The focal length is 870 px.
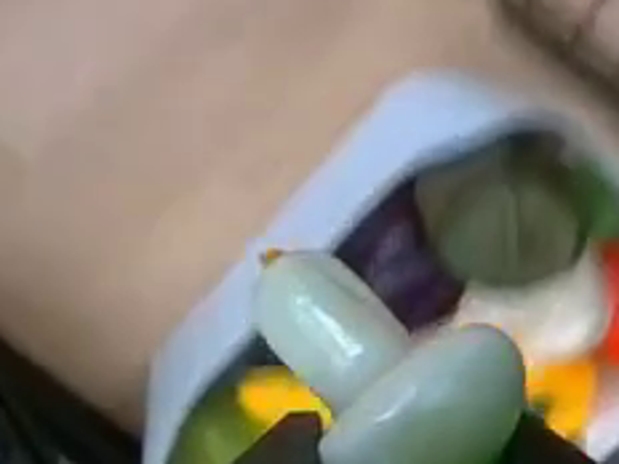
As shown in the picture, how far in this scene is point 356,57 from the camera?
1.039 feet

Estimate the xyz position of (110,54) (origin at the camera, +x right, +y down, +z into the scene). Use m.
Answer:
(-0.067, -0.060, 0.296)

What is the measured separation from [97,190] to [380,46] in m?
0.12

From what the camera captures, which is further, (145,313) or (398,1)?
(145,313)

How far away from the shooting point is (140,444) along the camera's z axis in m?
0.37

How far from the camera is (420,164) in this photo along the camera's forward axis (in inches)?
10.50

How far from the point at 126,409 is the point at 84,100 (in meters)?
0.14

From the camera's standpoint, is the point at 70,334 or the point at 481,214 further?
the point at 70,334

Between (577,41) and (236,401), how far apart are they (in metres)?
0.19

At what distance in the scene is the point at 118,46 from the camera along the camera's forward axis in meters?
0.30

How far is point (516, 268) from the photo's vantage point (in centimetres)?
21.6

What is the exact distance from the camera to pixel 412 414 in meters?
0.09

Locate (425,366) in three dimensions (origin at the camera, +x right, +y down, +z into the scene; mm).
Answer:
(13, 15, 94)

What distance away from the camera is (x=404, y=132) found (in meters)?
0.29

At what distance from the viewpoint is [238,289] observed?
1.067ft

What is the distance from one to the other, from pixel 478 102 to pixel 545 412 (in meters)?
0.12

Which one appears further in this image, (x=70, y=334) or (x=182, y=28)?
(x=70, y=334)

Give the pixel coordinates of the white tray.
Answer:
(233,318)
